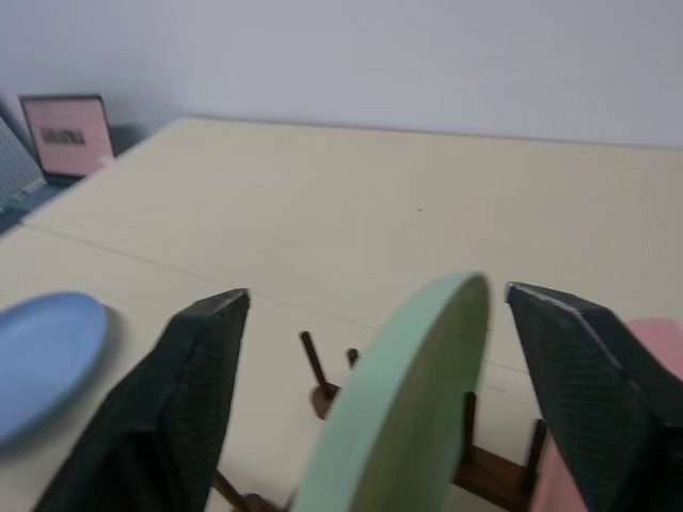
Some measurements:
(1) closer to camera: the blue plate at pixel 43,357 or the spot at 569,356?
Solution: the spot at 569,356
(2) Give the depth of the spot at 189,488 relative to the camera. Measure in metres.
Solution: around 0.067 m
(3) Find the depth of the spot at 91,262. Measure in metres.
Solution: around 0.550 m
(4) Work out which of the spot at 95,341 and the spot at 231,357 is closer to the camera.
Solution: the spot at 231,357
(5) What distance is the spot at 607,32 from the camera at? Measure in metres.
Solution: around 0.477 m
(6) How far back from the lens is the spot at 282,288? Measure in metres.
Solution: around 0.446 m
